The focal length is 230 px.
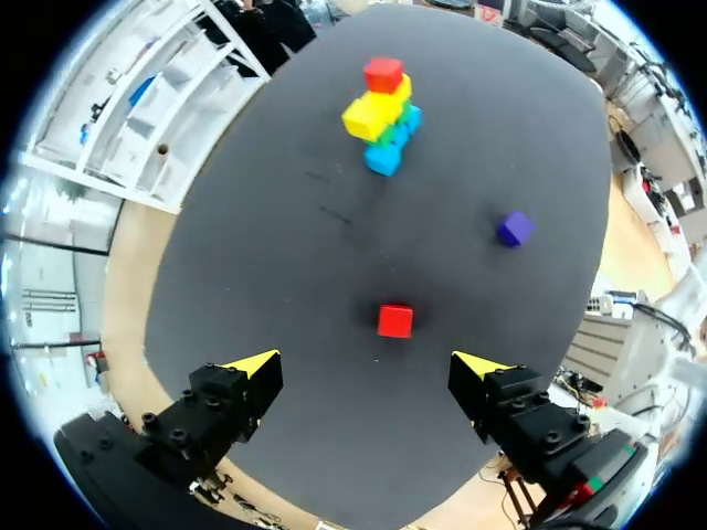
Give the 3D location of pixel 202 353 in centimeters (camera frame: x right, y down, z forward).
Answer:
(-26.8, 13.9, 29.9)

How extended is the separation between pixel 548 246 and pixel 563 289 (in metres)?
0.061

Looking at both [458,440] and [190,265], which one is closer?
[458,440]

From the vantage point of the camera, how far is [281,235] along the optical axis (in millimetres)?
291

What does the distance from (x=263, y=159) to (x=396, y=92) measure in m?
0.228

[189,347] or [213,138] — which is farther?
[213,138]

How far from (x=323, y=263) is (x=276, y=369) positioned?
0.182 meters

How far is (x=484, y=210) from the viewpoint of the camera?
247 mm

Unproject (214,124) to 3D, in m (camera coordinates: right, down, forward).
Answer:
(-1.004, -0.981, 1.091)

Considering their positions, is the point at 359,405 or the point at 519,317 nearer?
the point at 519,317

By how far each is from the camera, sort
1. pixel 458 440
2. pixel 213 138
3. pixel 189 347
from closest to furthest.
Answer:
1. pixel 458 440
2. pixel 189 347
3. pixel 213 138

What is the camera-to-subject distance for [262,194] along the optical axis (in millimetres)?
303

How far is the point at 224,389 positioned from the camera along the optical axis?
61mm

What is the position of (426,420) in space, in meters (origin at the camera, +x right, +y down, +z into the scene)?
(0.077, 0.185, 0.236)

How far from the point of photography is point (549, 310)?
22.0 centimetres

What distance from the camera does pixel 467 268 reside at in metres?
0.246

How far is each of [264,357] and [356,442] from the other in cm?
24.4

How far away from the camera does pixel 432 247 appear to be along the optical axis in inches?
10.05

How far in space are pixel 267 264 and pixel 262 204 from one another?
3.49 inches

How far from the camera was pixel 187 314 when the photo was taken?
0.312 meters

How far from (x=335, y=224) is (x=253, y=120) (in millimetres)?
281

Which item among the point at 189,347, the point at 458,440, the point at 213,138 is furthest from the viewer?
the point at 213,138

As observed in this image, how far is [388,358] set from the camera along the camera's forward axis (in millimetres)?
253
